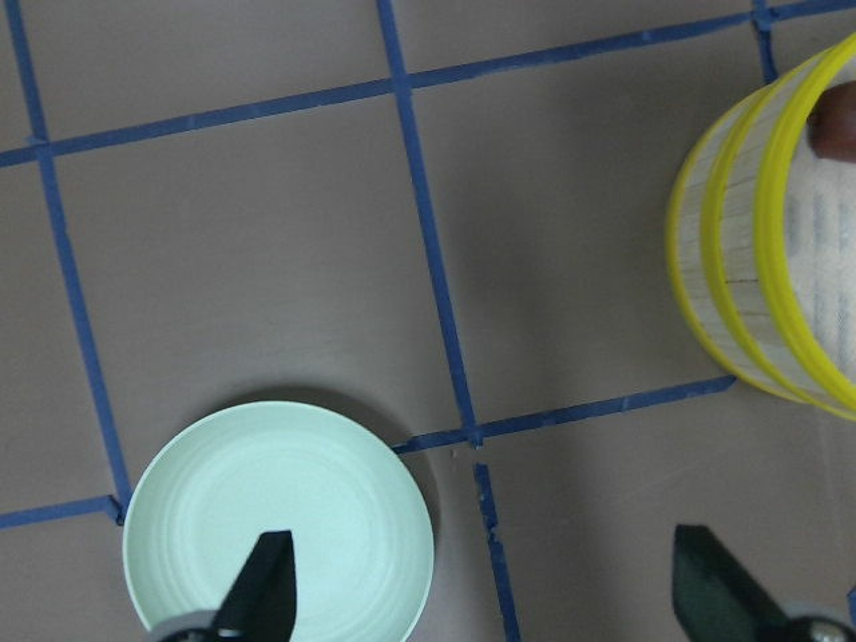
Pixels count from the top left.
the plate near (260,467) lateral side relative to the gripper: left
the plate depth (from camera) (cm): 42
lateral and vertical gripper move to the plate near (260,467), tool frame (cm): 13 left, then 7 down
